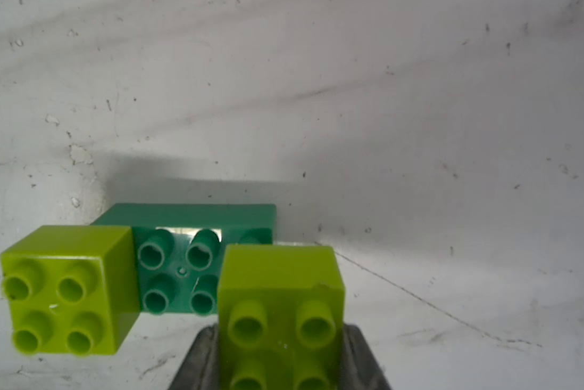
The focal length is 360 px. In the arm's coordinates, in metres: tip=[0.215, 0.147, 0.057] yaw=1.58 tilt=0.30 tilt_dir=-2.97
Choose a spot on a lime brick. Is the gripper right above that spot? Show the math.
Lime brick: pixel (280, 289)
Spot straight below the gripper: (285, 347)
Error right in the image ≈ -0.002 m
Error up in the image ≈ 0.020 m
Image right, in the arm's axes = (cos(yaw), sin(yaw)) = (cos(1.58), sin(1.58)) = (-0.009, 1.000)
Image up, in the arm's axes = (-sin(yaw), cos(yaw)) = (-1.000, -0.009)
Move = error right × image right + error up × image up = -0.002 × (-0.009, 1.000) + 0.020 × (-1.000, -0.009) = (-0.020, -0.002) m
Target = tip + move = (0.215, 0.147) + (-0.020, -0.002) = (0.195, 0.145) m
Length of the move = √((-0.020)² + (-0.002)²) = 0.02010 m
Lined up (within 0.02 m)? 0.02010 ≥ 0.02, so no
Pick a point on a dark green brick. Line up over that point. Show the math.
Dark green brick: pixel (170, 284)
Spot straight below the gripper: (285, 347)
Error right in the image ≈ -0.040 m
Error up in the image ≈ 0.001 m
Image right, in the arm's axes = (cos(yaw), sin(yaw)) = (cos(1.58), sin(1.58)) = (-0.009, 1.000)
Image up, in the arm's axes = (-sin(yaw), cos(yaw)) = (-1.000, -0.009)
Move = error right × image right + error up × image up = -0.040 × (-0.009, 1.000) + 0.001 × (-1.000, -0.009) = (-0.001, -0.040) m
Target = tip + move = (0.215, 0.147) + (-0.001, -0.040) = (0.214, 0.107) m
Length of the move = √((-0.001)² + (-0.040)²) = 0.040 m
Lined up before moving (within 0.02 m)? 0.040 ≥ 0.02, so no
